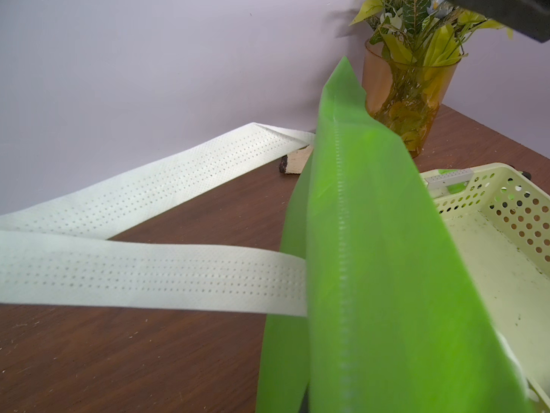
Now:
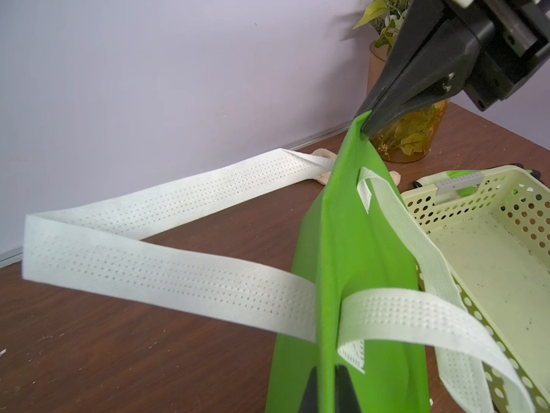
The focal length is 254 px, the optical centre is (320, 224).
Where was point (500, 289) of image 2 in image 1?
[489, 284]
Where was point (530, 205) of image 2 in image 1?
[519, 202]
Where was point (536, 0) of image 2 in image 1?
moved
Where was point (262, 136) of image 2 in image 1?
hidden
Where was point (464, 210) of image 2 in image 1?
[453, 207]
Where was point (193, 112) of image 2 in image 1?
[185, 102]
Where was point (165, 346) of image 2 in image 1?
[147, 336]
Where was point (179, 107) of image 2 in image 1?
[170, 95]
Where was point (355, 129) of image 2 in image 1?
moved
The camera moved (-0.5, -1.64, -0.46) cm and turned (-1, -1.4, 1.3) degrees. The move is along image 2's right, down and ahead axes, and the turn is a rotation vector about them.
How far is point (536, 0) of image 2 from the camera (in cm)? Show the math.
Match in image 1: it moved, so can't triangulate
Estimated depth ≈ 13.3 cm
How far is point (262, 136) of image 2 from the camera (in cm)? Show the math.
Match in image 1: hidden, so can't triangulate
Estimated depth ≈ 52.2 cm
